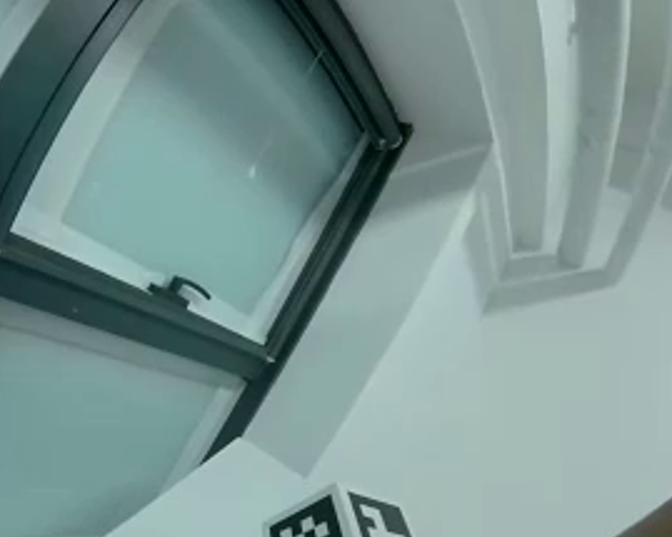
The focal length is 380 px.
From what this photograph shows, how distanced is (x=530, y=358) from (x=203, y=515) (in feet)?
5.69

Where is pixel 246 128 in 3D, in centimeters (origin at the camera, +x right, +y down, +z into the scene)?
(-19.1, -33.0, 86.9)

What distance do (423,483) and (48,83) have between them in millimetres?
1942

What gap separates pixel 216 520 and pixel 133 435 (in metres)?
0.58

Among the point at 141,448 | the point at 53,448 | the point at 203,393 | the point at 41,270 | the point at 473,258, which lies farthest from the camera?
the point at 473,258

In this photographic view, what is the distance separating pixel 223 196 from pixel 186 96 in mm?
239

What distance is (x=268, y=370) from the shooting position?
1.10 m

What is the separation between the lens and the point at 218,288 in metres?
0.93

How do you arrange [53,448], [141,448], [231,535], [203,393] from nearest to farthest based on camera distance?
[231,535] < [53,448] < [141,448] < [203,393]

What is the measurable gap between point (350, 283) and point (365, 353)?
21.8 cm

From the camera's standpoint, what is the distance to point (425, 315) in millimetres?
1146

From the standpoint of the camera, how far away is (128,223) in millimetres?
689

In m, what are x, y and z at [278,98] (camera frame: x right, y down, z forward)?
(-0.120, -0.416, 0.922)

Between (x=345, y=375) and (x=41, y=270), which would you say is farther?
(x=345, y=375)

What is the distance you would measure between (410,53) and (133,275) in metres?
0.88

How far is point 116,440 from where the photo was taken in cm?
78.1

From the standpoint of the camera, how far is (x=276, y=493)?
0.60 meters

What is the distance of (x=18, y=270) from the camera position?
18.56 inches

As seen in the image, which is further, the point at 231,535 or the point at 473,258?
the point at 473,258

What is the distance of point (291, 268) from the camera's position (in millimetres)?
1124

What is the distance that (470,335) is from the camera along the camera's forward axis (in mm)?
1899

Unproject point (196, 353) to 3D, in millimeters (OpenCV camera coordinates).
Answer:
(-332, 200, 853)

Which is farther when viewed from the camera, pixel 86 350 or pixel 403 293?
pixel 403 293
